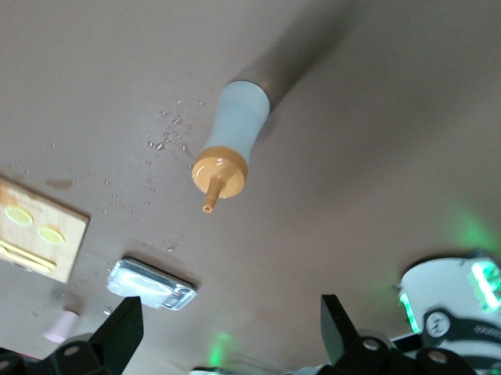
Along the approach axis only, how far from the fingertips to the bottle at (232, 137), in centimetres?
~15.9 cm
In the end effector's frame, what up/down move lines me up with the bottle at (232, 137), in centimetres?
up by 9.5 cm
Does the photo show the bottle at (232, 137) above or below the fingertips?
above
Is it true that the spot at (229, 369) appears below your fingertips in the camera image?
yes
